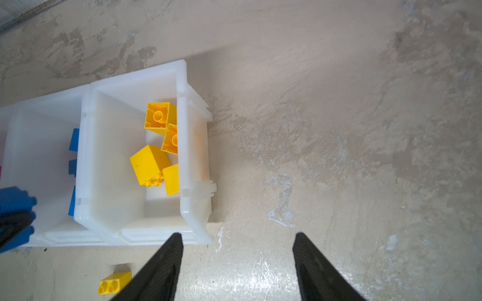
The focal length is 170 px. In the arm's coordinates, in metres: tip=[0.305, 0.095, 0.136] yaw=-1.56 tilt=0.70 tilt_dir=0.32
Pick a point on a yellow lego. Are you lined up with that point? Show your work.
Yellow lego: at (113, 283)
Going straight down, the gripper lands at: (260, 211)
Error right in the image ~ -0.192 m
Error up in the image ~ -0.088 m
Image right, in the arm's axes = (cos(yaw), sin(yaw)) = (cos(-1.56), sin(-1.56)) = (0.011, -1.000)
Image up, in the arm's axes = (-sin(yaw), cos(yaw)) = (1.000, 0.011)
Move = error right * image right + error up * image up = -0.192 * (0.011, -1.000) + (-0.088) * (1.000, 0.011) = (-0.090, 0.191) m
New position = tip + move = (0.305, 0.095) + (-0.090, 0.191) = (0.215, 0.286) m
Distance to move = sqrt((-0.090)**2 + 0.191**2) = 0.211 m
Lined up (within 0.02 m)? 0.211 >= 0.02, so no
